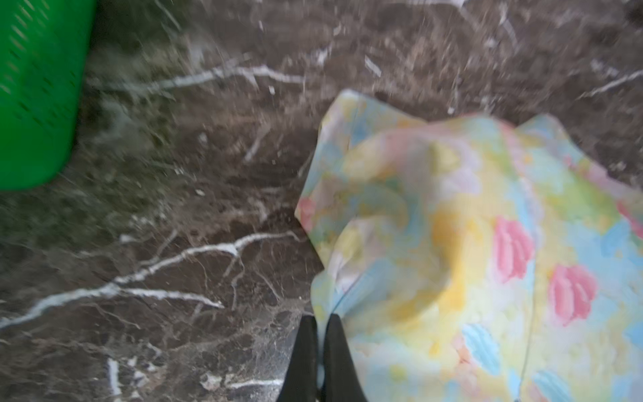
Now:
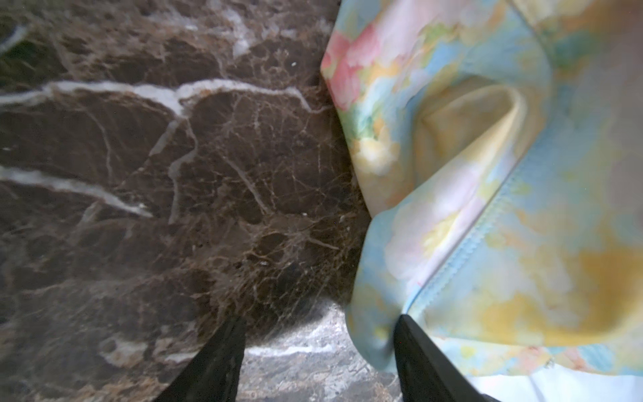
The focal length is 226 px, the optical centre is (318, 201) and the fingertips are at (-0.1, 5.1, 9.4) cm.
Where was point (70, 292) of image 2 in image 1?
[189, 349]
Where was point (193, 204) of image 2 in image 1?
[243, 299]
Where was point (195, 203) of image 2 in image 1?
[243, 298]
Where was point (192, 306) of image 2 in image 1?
[243, 355]
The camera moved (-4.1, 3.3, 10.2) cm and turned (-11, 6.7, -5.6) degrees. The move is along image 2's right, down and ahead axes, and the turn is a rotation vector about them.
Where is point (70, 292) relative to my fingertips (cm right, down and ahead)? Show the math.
In image 1: (189, 349)
Lens distortion: small
Corrected for the turn = (189, 349) rotated by (11, -6.7, 5.6) degrees = (154, 288)
Shift in x = 154 − 70 = 84 px
Pixels from centre = 154 − 318 = -164 px
Depth = (focal length × move right − pixels from centre × move ahead) / shift = (226 × (-4.1) − (-164) × 10.2) / 84 = (-926.6 − (-1672.8)) / 84 = 746.2 / 84 = 8.9 cm
Right of the camera ≈ -9.9 cm
Down from the camera ≈ 3.4 cm
Offset = (right, down, depth) − fingertips = (-9.9, 3.4, 8.9) − (-0.1, 5.1, 9.4) = (-9.8, -1.7, -0.5) cm
Would closing now pinch that exact spot? no
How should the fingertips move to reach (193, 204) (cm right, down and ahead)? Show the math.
In image 1: (243, 299)
Lens distortion: small, but non-square pixels can throw off triangulation
Depth ≈ 10.1 cm
Right of the camera = (x − centre x) × depth / focal length = (193 − 318) × 10.1 / 226 = -5.6 cm
Down from the camera = (y − centre y) × depth / focal length = (204 − 201) × 10.1 / 226 = 0.1 cm
Offset = (right, down, depth) − fingertips = (-5.6, 0.1, 10.1) − (-0.1, 5.1, 9.4) = (-5.5, -5.0, 0.7) cm
Would closing now pinch that exact spot? no
